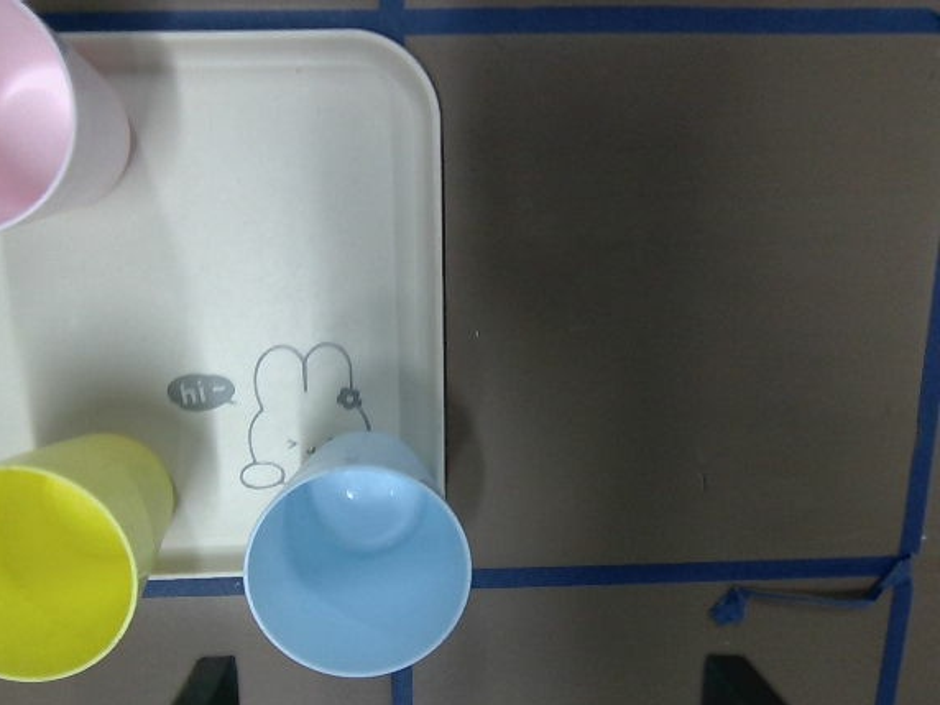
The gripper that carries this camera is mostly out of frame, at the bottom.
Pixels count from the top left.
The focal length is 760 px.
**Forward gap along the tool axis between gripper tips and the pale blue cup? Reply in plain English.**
The forward offset of the pale blue cup from the gripper's fingertips along the approach axis is 7.0 inches.

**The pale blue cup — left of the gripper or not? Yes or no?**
Yes

